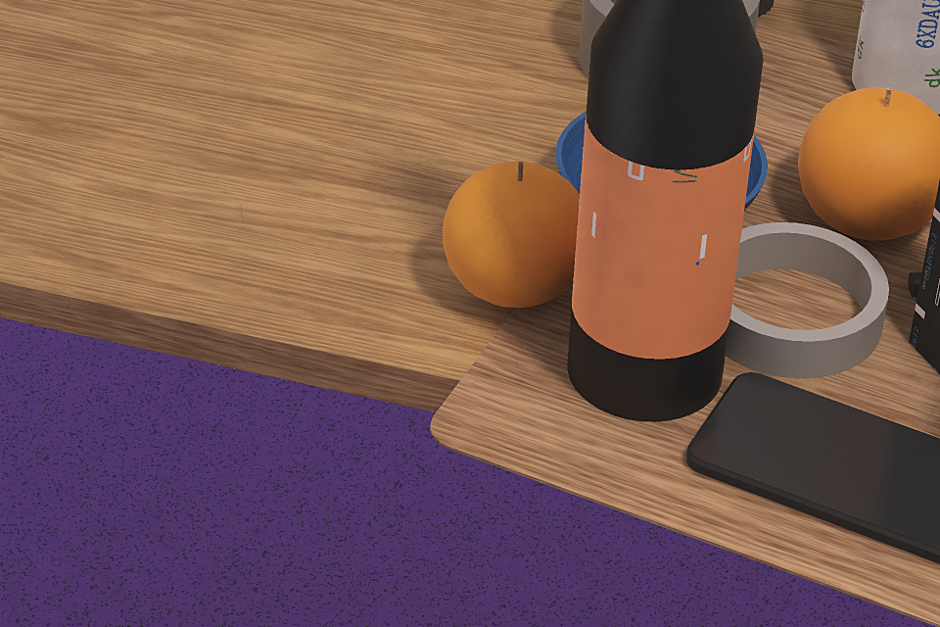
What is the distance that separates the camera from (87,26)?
1441mm

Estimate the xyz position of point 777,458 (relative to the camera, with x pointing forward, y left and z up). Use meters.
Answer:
(1.169, -0.143, -0.067)

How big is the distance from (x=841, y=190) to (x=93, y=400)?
4.382 ft

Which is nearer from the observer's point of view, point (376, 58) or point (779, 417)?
point (779, 417)

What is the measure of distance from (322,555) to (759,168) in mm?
1097

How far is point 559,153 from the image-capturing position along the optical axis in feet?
4.276

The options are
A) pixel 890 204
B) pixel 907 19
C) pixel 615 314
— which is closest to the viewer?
pixel 615 314

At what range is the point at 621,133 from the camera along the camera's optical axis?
1.099 metres

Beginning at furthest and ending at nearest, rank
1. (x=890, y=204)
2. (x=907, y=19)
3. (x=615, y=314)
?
(x=907, y=19)
(x=890, y=204)
(x=615, y=314)

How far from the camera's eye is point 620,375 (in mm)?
1183

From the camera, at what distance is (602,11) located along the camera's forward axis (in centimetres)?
138.0

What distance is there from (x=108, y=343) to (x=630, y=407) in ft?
4.648

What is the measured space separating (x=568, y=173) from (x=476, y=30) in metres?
0.176

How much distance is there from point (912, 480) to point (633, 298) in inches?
6.09

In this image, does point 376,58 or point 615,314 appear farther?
point 376,58

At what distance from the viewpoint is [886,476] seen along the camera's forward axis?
3.811 ft

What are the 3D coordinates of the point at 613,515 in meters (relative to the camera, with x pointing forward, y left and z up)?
(2.372, -0.136, -0.191)

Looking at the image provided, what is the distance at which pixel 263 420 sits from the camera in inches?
96.77

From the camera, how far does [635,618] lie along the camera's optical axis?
2.272m

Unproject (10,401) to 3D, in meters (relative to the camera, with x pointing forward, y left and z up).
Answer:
(2.468, 0.452, -0.086)

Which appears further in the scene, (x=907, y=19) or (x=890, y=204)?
(x=907, y=19)

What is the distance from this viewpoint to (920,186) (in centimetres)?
126.5

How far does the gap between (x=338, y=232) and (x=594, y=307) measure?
0.189m
